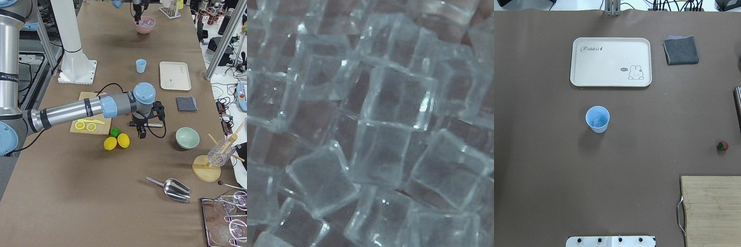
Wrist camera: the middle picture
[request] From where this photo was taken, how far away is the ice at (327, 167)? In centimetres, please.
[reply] ~17.1 centimetres.
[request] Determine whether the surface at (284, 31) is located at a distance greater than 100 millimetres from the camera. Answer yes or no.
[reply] Yes.
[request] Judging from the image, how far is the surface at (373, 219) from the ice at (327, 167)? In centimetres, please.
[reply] ~2.7 centimetres.
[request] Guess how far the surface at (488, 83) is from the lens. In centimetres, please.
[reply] ~17.6 centimetres.
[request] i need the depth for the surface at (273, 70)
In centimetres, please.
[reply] ~17.0 centimetres.
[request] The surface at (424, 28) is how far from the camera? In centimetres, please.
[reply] ~17.4 centimetres.
